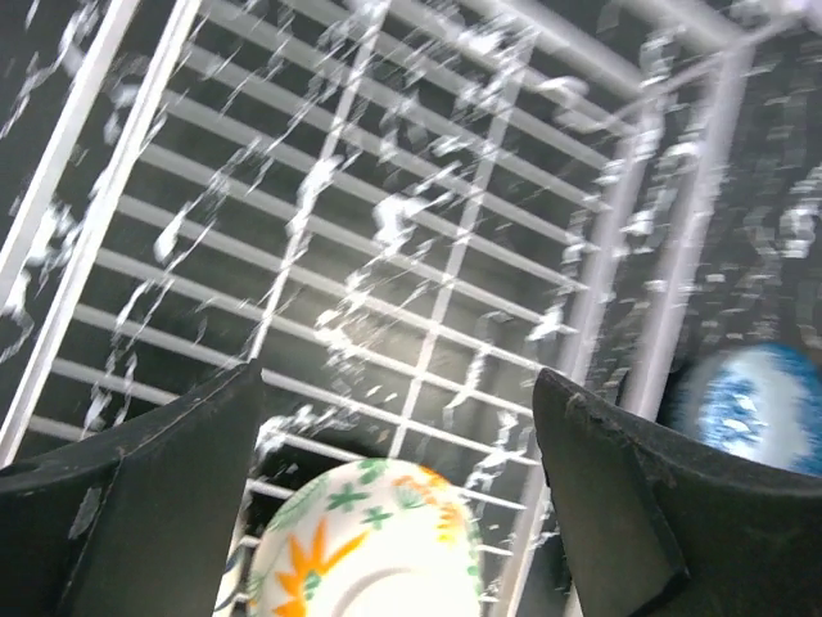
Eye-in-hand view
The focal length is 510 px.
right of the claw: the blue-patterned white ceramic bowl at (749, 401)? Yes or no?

Yes

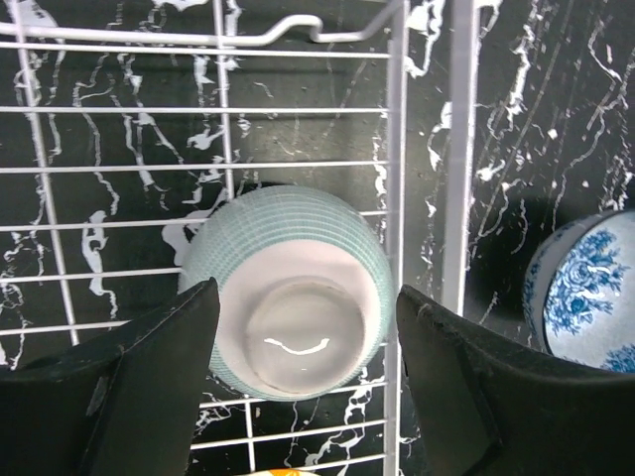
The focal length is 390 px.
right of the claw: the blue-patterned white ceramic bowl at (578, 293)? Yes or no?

Yes

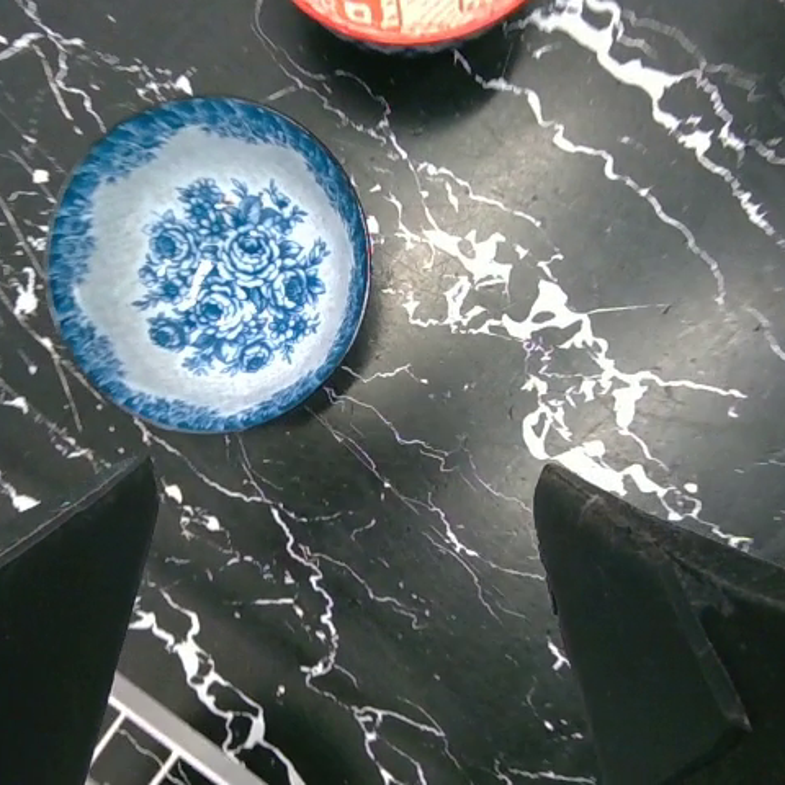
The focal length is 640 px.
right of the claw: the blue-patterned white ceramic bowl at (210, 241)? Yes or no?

No

